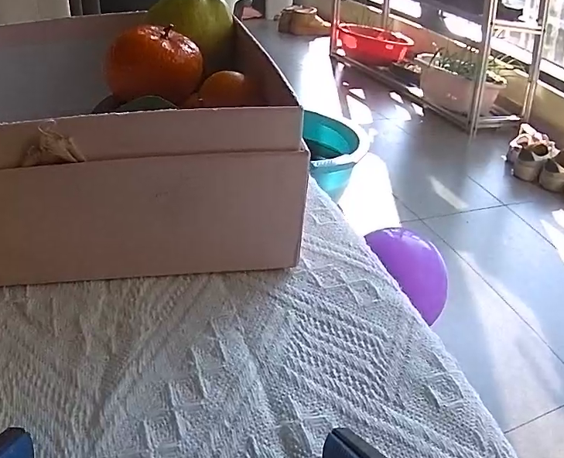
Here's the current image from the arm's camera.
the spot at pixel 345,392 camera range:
0.180 m.
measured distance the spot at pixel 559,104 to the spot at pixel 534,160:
0.399 m.
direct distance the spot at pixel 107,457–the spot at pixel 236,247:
0.097 m.
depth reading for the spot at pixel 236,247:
0.221 m.
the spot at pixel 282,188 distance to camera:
0.212 m.
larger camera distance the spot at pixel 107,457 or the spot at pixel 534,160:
The spot at pixel 534,160.
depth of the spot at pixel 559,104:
1.850 m.
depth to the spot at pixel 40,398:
0.165 m.
